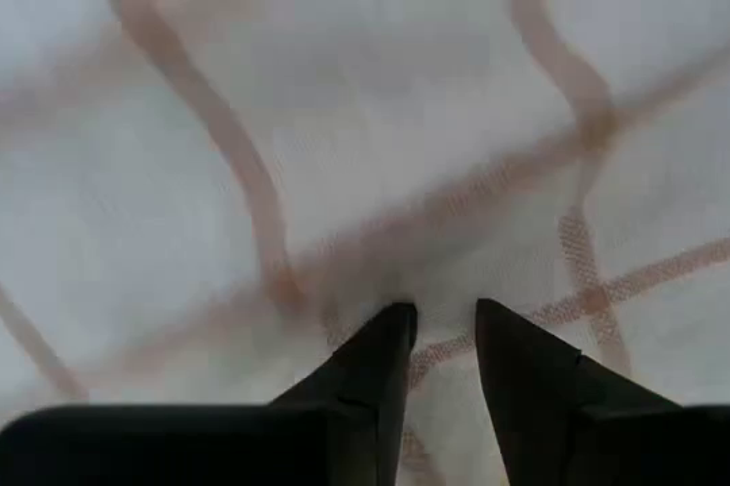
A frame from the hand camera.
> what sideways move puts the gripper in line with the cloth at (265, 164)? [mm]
left: 41 mm
